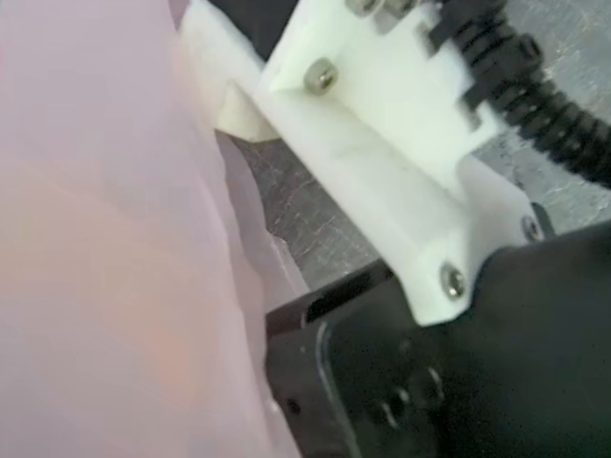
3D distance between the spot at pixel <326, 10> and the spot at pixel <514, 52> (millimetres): 35
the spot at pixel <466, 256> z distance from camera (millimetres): 110
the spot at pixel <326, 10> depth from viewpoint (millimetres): 114
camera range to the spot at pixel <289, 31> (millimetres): 119
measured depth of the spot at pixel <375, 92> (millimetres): 116
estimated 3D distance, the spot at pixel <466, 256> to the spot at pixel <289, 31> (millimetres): 54
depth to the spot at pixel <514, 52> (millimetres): 103
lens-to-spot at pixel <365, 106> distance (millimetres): 117
